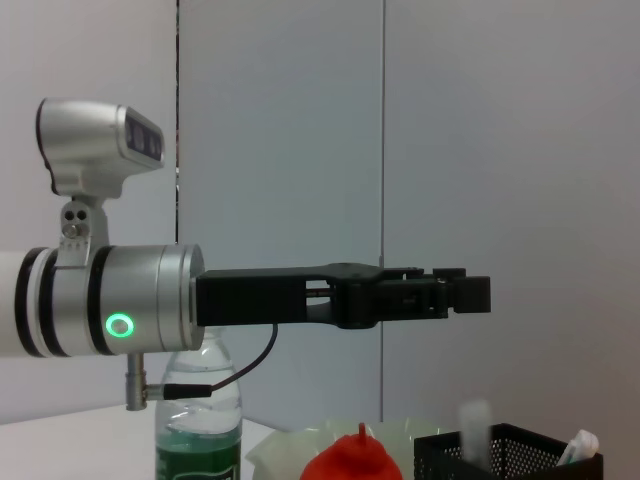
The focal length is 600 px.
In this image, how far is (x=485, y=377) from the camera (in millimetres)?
534

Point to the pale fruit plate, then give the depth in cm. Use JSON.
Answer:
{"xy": [275, 450], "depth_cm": 49.7}

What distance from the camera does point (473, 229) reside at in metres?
0.541

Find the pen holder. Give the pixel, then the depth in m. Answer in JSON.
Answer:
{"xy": [519, 458], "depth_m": 0.356}

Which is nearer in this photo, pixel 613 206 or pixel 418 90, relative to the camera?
pixel 613 206

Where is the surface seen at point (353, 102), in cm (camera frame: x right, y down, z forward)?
(2.9, -14.8, 64.8)

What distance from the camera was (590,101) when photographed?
1.541 ft

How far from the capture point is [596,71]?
0.467 m

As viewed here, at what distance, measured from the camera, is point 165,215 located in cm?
89.0

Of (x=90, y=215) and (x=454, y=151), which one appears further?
(x=454, y=151)

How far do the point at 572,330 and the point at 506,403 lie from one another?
0.089 meters

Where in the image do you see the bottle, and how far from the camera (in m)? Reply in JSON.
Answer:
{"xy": [198, 416], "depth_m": 0.407}

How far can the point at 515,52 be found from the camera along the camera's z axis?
0.515m

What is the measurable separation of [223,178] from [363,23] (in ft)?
0.957

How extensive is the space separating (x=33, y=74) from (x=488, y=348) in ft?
2.103

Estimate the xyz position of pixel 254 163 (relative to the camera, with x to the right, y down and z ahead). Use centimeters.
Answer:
(-9.2, -9.9, 77.1)

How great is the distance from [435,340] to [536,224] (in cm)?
14.7

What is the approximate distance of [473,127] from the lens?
54.3 centimetres

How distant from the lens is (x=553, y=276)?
490 mm

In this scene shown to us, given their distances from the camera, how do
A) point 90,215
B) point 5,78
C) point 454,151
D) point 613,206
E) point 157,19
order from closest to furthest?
point 90,215
point 613,206
point 454,151
point 5,78
point 157,19

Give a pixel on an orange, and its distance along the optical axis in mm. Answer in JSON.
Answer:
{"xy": [356, 458], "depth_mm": 451}
